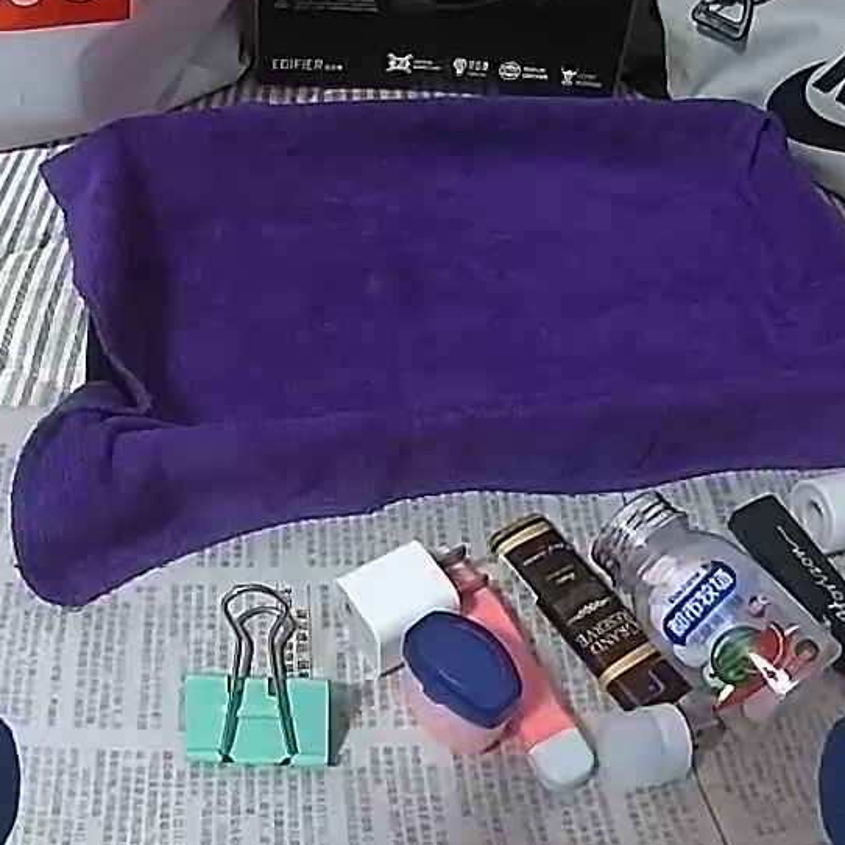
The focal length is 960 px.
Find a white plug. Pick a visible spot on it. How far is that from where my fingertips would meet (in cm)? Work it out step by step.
Where the fingertips would meet: at (420, 690), depth ≈ 13.1 cm
White plug: at (392, 607), depth ≈ 27.2 cm
Ahead = object depth - fingertip depth = 27.2 - 13.1 = 14.1 cm
Right of the fingertips ≈ -0.8 cm
Down from the fingertips ≈ 1.3 cm
Total distance = sqrt(ahead^2 + right^2 + down^2) = sqrt(14.1^2 + (-0.8)^2 + 1.3^2) = 14.2 cm
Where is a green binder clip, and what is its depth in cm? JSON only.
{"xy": [262, 716], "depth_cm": 26.0}
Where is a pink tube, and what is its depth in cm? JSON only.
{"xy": [538, 714], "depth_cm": 26.7}
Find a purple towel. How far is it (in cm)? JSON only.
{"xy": [454, 295], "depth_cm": 39.8}
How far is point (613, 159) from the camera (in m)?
0.471
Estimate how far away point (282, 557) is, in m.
0.310
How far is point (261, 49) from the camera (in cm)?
49.7
